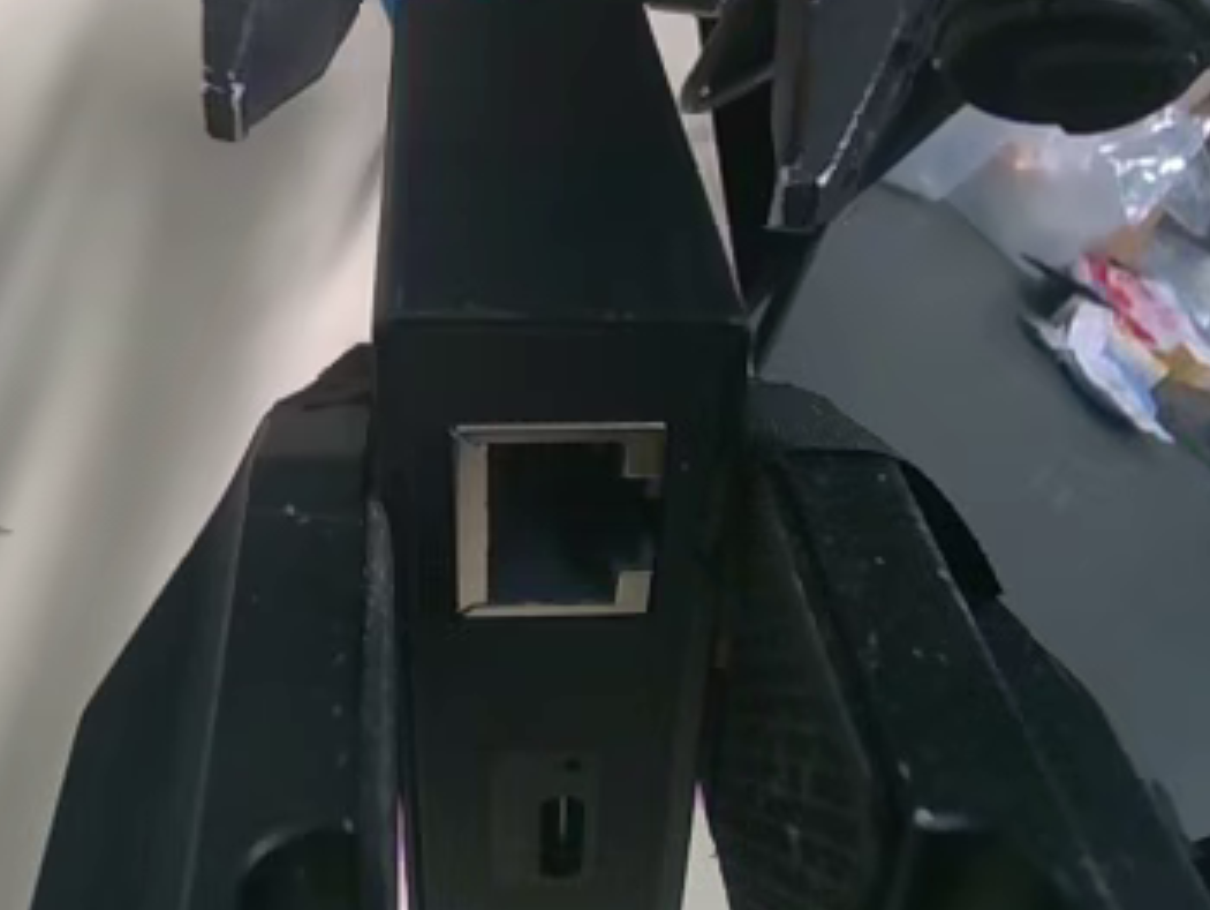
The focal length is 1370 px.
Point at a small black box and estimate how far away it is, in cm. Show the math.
Pixel: (558, 299)
Endpoints: (377, 471), (719, 479)
Apparent size = sqrt((719 - 377)**2 + (479 - 471)**2) = 342 px
True size ~ 2.0 cm
Depth = focal length * true size / apparent size = 1370 * 2.0 / 342 = 8.0 cm
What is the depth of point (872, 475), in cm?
7.7
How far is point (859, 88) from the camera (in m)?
0.118
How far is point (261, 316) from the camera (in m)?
0.324
